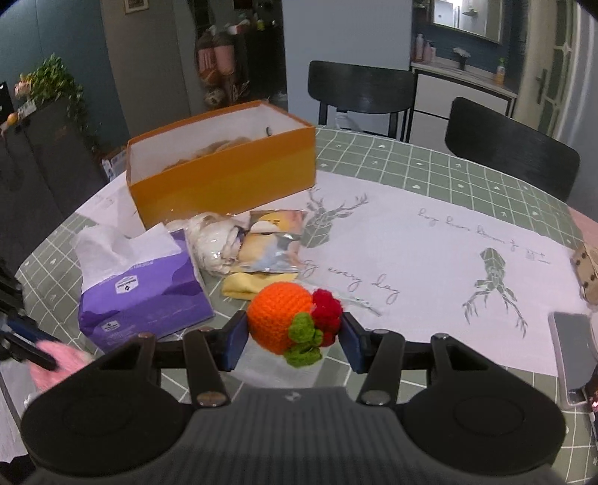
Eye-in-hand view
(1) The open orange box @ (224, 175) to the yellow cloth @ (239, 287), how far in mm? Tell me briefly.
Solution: About 176 millimetres apart.
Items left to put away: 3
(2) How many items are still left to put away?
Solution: 3 items
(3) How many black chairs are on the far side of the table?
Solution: Two chairs
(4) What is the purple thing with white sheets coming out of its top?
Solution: It's a pack of tissues.
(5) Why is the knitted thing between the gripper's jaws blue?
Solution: It isn't blue; it's mostly orange.
